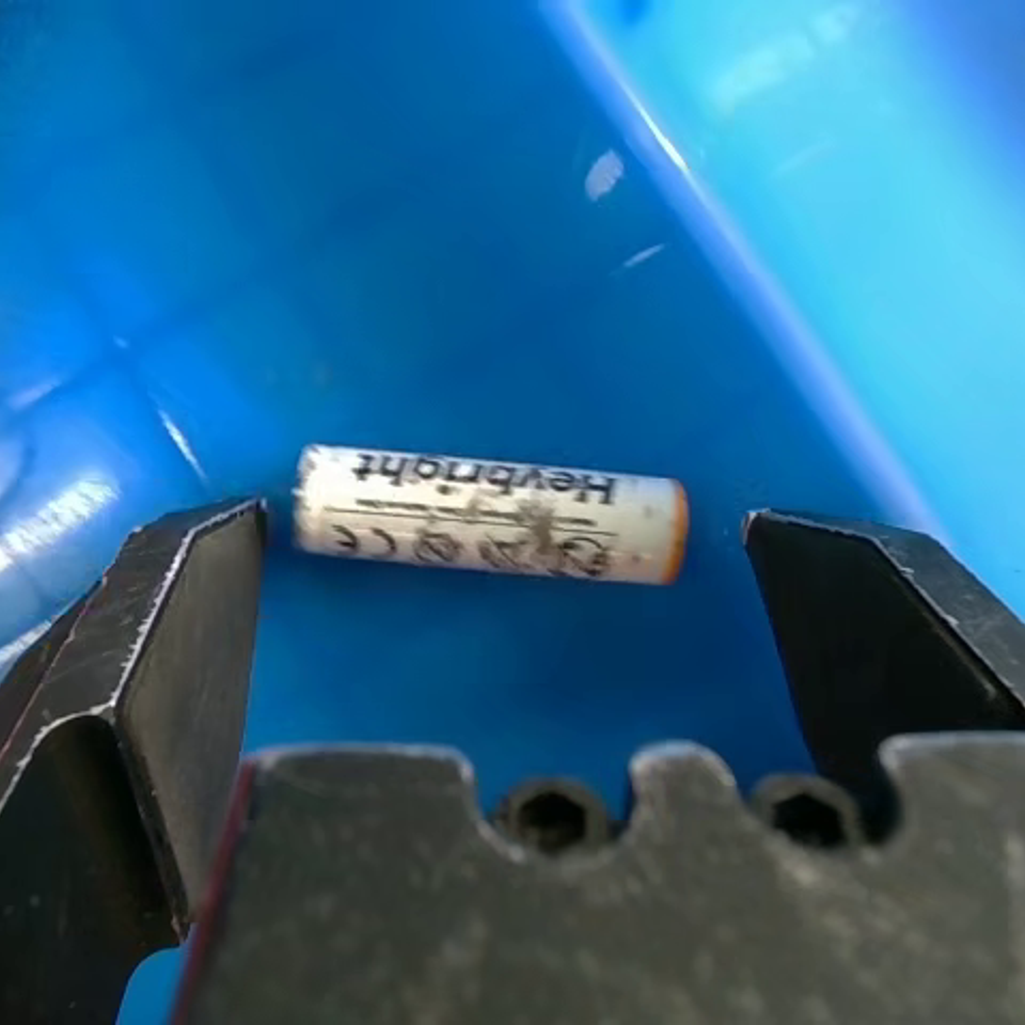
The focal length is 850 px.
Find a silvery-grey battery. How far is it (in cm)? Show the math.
Location: (398, 507)
Opposite edges: (295, 498), (686, 532)
Apparent size = sqrt((686 - 295)^2 + (532 - 498)^2) = 392 px
Real size: about 4.7 cm
Depth = focal length * real size / apparent size = 850 * 4.7 / 392 = 10.2 cm
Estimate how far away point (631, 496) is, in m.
0.101
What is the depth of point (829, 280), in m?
0.118
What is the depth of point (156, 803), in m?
0.064
